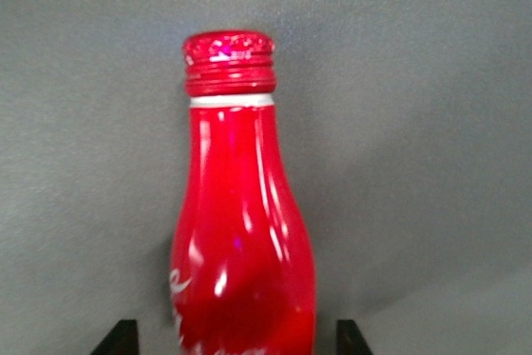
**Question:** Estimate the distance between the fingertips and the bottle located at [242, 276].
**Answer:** 50 millimetres from the fingertips.

